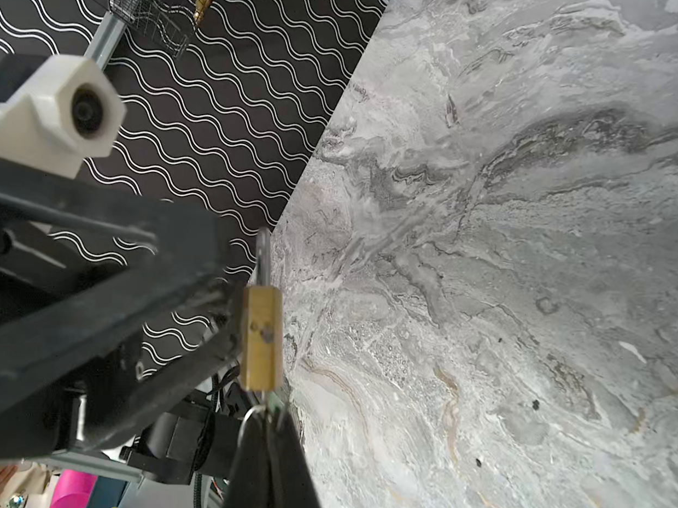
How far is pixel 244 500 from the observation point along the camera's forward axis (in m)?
0.07

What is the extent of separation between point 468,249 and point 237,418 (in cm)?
35.0

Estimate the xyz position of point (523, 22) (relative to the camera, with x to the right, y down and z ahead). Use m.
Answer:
(0.191, -0.233, 0.418)

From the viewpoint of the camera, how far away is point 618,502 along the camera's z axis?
0.23m

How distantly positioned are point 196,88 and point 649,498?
0.67 m

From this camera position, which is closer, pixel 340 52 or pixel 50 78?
pixel 50 78

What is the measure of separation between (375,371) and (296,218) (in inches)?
12.33

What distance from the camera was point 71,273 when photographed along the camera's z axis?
12.6cm

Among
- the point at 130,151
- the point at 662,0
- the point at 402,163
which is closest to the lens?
the point at 662,0

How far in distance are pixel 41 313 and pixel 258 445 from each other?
5.2 centimetres

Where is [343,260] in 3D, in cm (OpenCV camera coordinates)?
(0.1, 0.6, 48.4)

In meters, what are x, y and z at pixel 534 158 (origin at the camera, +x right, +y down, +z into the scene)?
(0.162, -0.079, 0.346)

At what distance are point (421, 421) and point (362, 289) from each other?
0.15m

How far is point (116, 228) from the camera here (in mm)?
76

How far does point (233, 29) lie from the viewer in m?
0.61

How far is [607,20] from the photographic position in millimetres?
348

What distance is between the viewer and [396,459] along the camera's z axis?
0.33 m

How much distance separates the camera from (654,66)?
0.31 m

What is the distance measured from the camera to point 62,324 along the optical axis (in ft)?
0.21

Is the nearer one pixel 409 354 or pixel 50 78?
pixel 50 78

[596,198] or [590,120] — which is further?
[590,120]

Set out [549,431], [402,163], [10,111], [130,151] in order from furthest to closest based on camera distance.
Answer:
[130,151] > [402,163] > [549,431] > [10,111]

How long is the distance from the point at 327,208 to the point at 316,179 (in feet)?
0.29
